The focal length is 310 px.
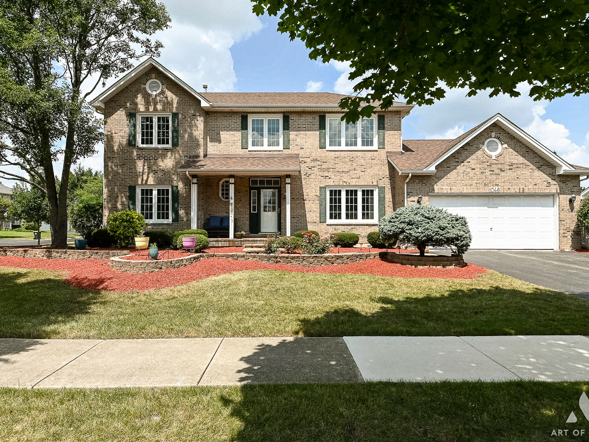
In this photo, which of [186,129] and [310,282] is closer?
[310,282]

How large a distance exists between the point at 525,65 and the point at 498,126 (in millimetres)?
13166

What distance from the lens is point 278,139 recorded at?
53.8ft

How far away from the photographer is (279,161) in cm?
1531

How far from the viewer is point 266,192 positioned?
16486mm

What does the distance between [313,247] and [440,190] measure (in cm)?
748

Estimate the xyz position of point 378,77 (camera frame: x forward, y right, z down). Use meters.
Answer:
(3.88, 1.04, -1.77)

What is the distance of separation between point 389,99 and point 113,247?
47.6 feet

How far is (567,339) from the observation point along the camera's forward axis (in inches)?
193

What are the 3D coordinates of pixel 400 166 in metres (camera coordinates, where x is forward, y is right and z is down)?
(14.74, 4.97, -2.57)

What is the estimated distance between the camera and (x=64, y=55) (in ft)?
44.4

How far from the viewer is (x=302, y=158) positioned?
52.9 ft

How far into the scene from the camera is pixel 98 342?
16.1ft

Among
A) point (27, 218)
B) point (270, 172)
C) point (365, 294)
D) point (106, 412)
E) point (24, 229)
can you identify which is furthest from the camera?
point (24, 229)

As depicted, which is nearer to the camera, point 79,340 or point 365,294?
point 79,340

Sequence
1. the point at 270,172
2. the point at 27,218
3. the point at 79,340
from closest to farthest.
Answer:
the point at 79,340 < the point at 270,172 < the point at 27,218

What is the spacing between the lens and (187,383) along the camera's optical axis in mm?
3494

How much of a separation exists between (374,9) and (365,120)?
13.6 m

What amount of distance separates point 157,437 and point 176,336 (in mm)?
2626

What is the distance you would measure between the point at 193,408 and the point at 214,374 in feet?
2.32

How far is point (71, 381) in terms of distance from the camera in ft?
11.8

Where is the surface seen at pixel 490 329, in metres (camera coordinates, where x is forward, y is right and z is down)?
(5.28, 3.30, 1.83)

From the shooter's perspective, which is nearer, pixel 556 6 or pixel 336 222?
pixel 556 6
